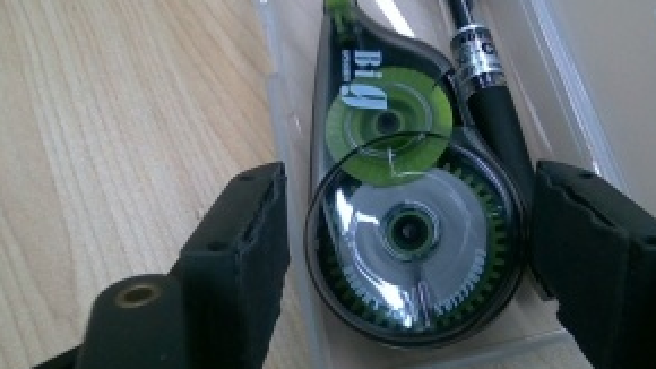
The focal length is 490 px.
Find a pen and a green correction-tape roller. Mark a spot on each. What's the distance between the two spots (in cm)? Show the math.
Pen: pixel (480, 87), depth: about 12.6 cm
Green correction-tape roller: pixel (412, 225), depth: about 8.6 cm
Gap across the image: about 3.7 cm
Depth gap = 12.6 - 8.6 = 4.0 cm
Straight-line distance = sqrt(gap across the image^2 + depth gap^2) = sqrt(3.7^2 + 4.0^2) = 5.4 cm
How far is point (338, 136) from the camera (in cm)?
9.2
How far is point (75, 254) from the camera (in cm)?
12.4
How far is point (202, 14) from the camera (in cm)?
15.0
